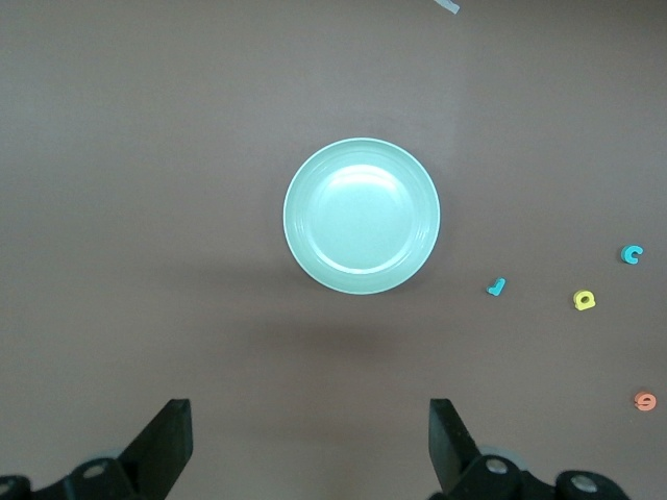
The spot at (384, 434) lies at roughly 57.6 centimetres from the camera.
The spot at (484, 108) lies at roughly 51.3 centimetres from the camera.
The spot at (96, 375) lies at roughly 56.5 centimetres from the camera.
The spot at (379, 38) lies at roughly 50.1 centimetres from the camera.
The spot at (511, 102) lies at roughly 51.2 centimetres from the camera.
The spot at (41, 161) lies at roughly 52.3 centimetres from the camera.
